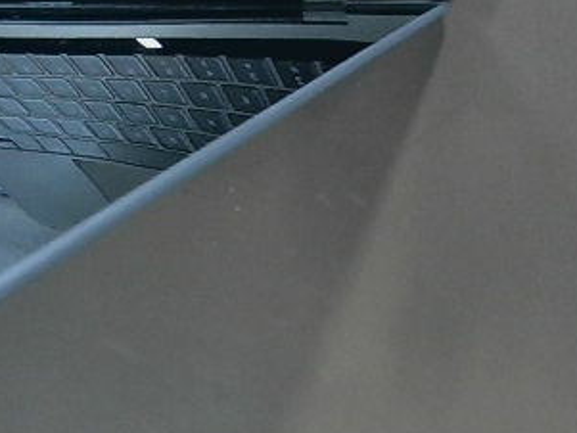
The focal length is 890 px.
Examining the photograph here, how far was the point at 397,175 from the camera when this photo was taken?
263mm

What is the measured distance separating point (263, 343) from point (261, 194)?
4.7 cm

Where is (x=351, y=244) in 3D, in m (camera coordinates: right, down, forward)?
(0.019, 0.008, 0.265)

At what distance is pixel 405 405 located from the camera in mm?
249

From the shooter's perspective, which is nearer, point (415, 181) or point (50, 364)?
point (415, 181)

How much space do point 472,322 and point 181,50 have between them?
0.446 ft

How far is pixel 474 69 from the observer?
25.9 cm

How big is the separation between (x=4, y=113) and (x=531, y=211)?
203 millimetres

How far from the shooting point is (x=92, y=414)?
29.4 cm

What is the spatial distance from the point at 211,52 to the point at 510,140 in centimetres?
10.6

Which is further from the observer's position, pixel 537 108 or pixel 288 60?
pixel 288 60

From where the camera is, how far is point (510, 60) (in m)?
0.255

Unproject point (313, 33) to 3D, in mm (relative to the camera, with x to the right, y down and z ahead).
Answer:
(8, -58, 280)

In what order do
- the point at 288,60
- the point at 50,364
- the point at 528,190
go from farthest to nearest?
the point at 50,364 > the point at 288,60 > the point at 528,190

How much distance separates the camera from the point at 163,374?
0.285 meters

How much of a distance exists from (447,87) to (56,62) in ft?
0.495

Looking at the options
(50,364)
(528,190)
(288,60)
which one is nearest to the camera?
(528,190)

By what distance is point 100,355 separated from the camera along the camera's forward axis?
29.7 cm

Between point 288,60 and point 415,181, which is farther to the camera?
point 288,60

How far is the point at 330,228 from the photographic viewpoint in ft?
0.883

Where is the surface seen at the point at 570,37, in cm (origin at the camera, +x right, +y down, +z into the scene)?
(7.8, -5.0, 24.9)

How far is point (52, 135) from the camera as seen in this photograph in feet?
1.071
